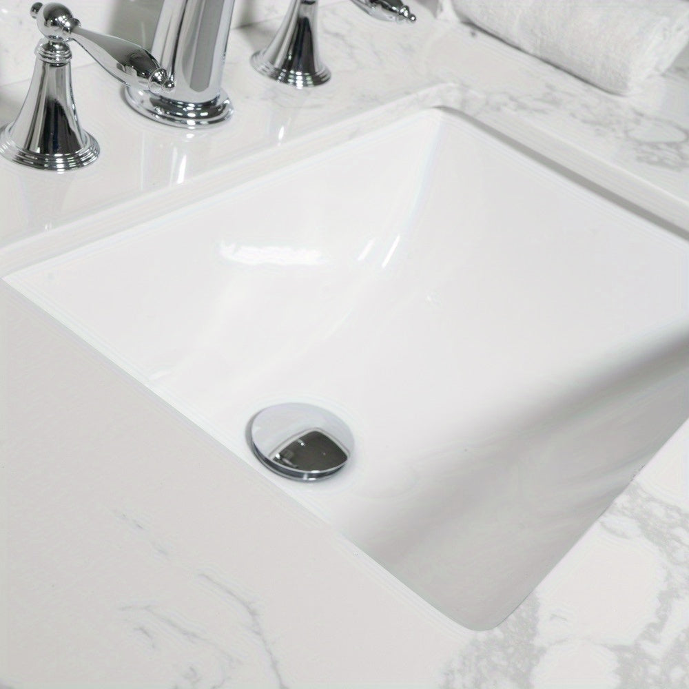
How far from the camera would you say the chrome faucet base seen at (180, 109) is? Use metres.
That's 0.860 m.
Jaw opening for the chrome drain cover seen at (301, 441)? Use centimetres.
Just about 6.2 cm.
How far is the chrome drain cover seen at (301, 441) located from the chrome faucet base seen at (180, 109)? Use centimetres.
It's about 21.8 cm.
